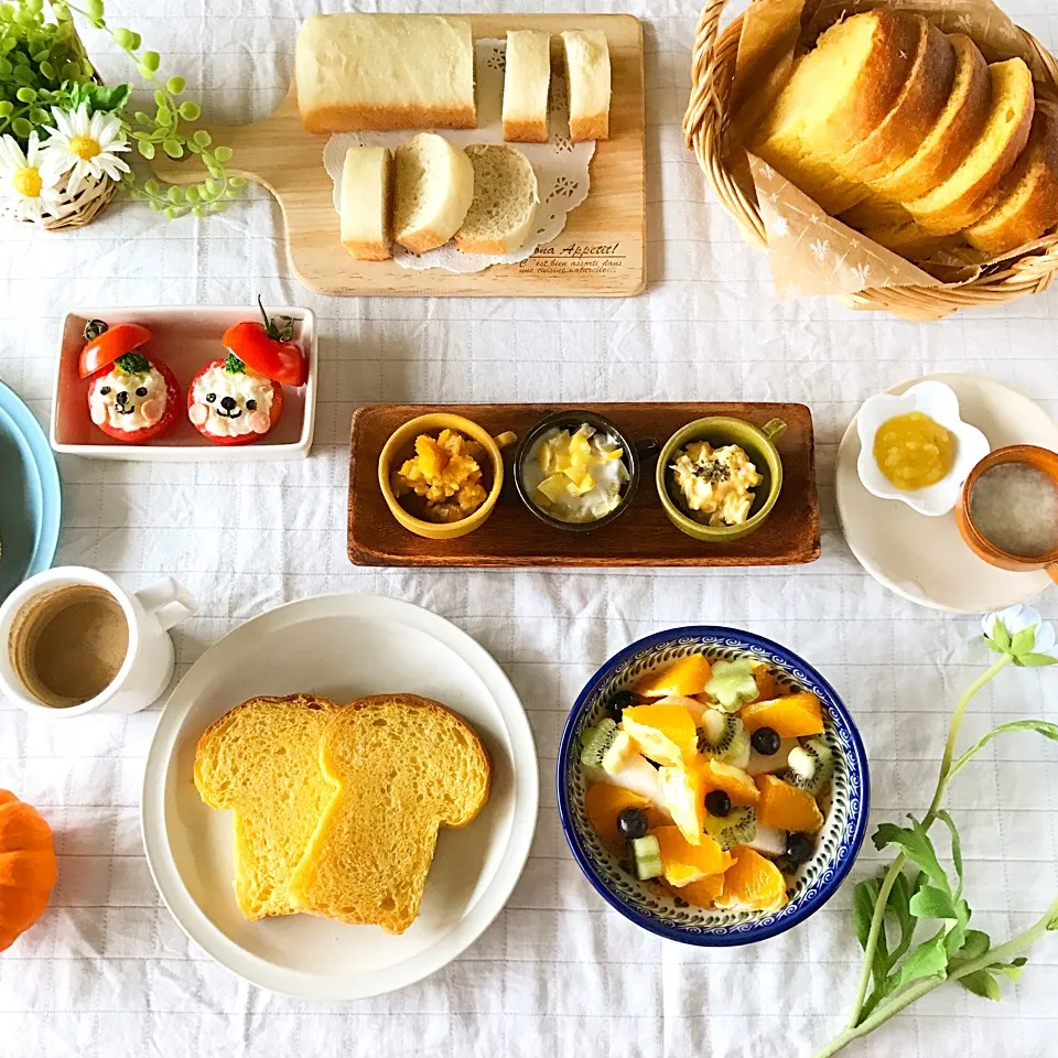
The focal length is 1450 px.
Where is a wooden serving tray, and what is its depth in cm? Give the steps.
Location: (544, 274)
Endpoints: (164, 179), (644, 185)
Size in pixels = sqrt((644 - 164)**2 + (185 - 179)**2) = 480 px
Actual size ~ 30.6 cm
Depth = focal length * actual size / size in pixels = 1450 * 30.6 / 480 = 92.4 cm
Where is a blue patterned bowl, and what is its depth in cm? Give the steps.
Location: (655, 894)
Endpoints: (635, 643), (785, 929)
Size in pixels = sqrt((785 - 635)**2 + (929 - 643)**2) = 323 px
Actual size ~ 17.8 cm
Depth = focal length * actual size / size in pixels = 1450 * 17.8 / 323 = 79.9 cm
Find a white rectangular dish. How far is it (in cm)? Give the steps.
Location: (184, 360)
Endpoints: (54, 387), (314, 387)
Size in pixels = 314 - 54 = 260 px
Actual size ~ 15.9 cm
Depth = focal length * actual size / size in pixels = 1450 * 15.9 / 260 = 88.7 cm
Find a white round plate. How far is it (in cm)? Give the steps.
Location: (339, 673)
Endpoints: (277, 991), (402, 604)
Size in pixels = sqrt((402 - 277)**2 + (991 - 604)**2) = 407 px
Actual size ~ 23.7 cm
Depth = focal length * actual size / size in pixels = 1450 * 23.7 / 407 = 84.4 cm
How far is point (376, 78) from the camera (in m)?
0.915
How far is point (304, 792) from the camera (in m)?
0.838
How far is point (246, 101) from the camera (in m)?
0.947
